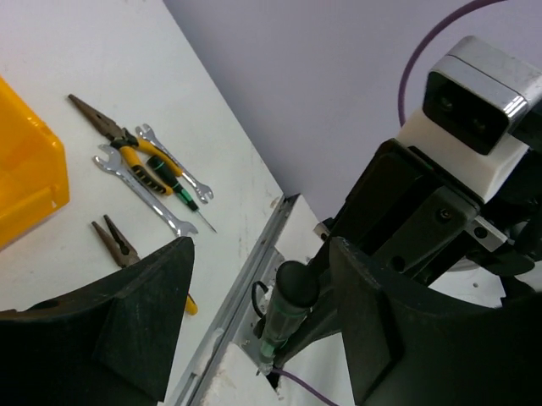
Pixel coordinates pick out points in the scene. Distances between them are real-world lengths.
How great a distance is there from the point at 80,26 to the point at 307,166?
0.466m

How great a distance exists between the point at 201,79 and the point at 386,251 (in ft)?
1.731

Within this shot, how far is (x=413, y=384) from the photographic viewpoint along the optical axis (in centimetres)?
6.7

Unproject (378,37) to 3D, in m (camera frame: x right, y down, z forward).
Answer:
(0.180, -0.290, 0.558)

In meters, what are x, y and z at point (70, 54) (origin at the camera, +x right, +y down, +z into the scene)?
(-0.243, -0.184, 0.392)

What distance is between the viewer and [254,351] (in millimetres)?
485

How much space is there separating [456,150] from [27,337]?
179 millimetres

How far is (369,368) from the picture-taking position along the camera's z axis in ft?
0.296

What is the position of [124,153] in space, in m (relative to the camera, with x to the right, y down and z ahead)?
(-0.182, -0.066, 0.401)

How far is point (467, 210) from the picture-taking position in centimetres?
15.4

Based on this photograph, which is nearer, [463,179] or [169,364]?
[169,364]

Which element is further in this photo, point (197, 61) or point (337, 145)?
point (337, 145)

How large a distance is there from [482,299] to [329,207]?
37.7cm

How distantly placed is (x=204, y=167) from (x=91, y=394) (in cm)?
47.5

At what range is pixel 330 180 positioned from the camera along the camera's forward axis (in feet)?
2.386

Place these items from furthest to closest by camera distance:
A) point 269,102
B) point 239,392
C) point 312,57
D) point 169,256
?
point 269,102, point 312,57, point 239,392, point 169,256

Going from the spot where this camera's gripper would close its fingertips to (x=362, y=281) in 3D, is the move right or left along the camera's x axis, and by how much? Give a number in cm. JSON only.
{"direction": "right", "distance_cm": 3.2}

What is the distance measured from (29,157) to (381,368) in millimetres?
315

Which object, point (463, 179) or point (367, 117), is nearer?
point (463, 179)

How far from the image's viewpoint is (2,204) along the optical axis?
0.285 m

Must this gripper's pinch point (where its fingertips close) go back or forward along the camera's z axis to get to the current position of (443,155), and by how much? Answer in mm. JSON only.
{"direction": "forward", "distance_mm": 20}

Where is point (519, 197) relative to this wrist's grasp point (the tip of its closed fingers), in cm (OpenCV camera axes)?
(15.8, -2.3, 5.2)

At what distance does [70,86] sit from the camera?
379 millimetres

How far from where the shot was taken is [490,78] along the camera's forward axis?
13.4cm

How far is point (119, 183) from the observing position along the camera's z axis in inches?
15.50

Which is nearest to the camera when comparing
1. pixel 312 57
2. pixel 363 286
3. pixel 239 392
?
pixel 363 286

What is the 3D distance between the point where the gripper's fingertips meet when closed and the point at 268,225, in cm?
48.6
